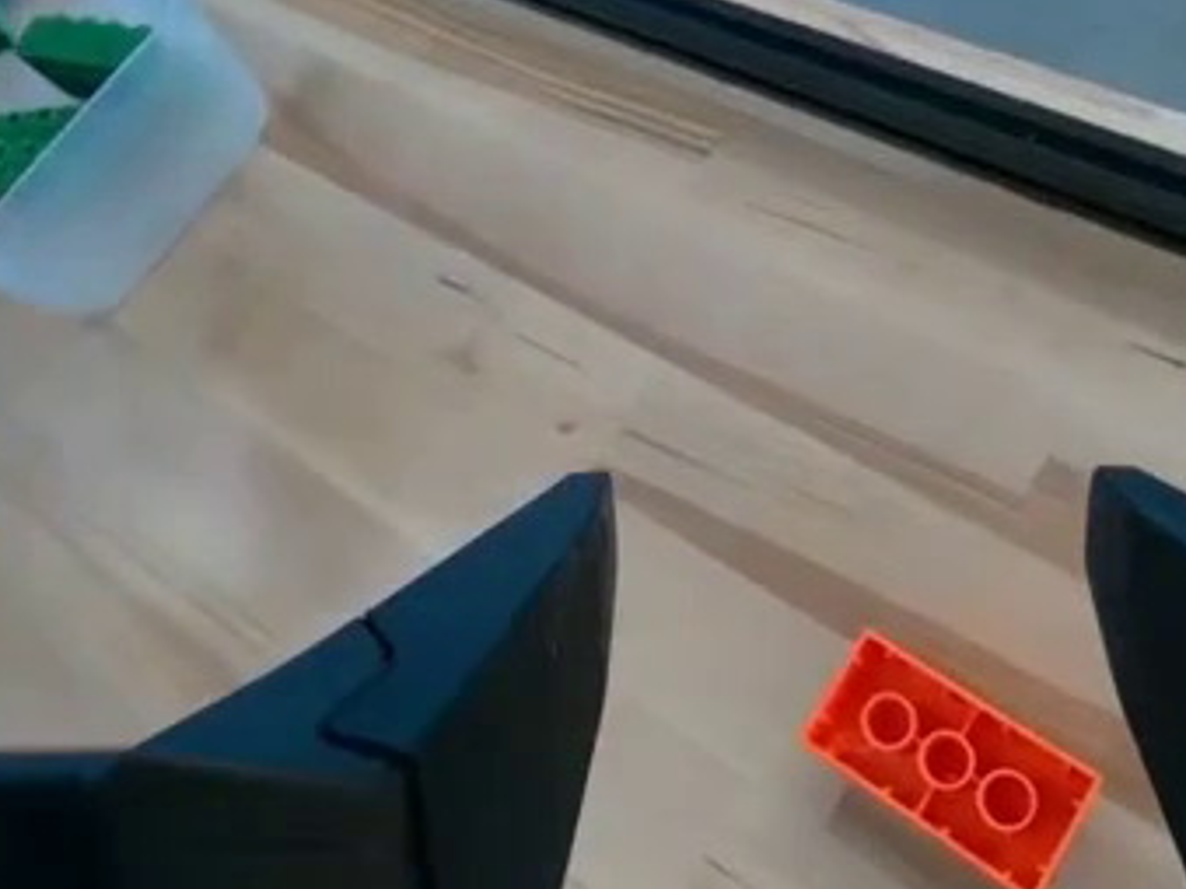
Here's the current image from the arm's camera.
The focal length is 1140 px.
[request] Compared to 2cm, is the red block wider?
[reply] yep
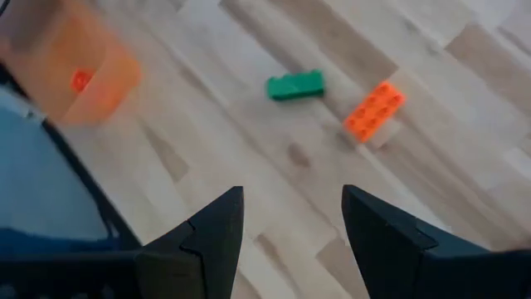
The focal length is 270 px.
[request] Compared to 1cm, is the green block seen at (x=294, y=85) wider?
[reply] yep
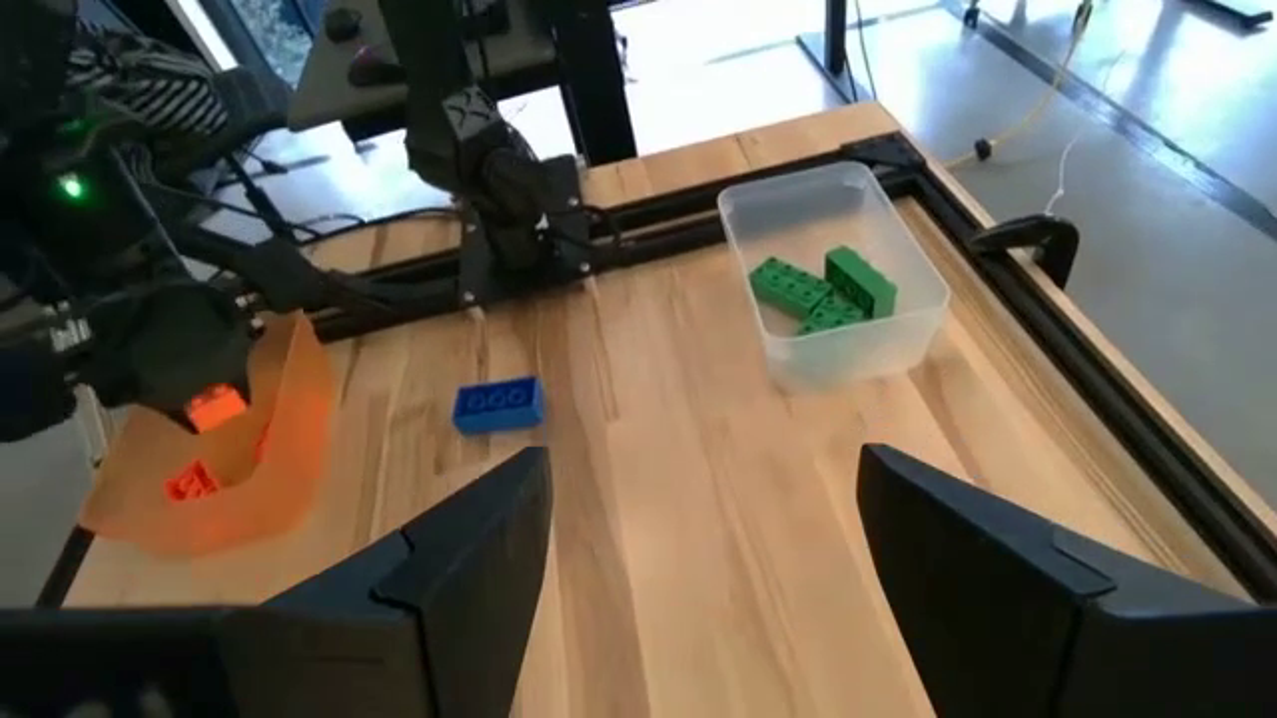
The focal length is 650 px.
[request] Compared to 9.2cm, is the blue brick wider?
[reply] nope
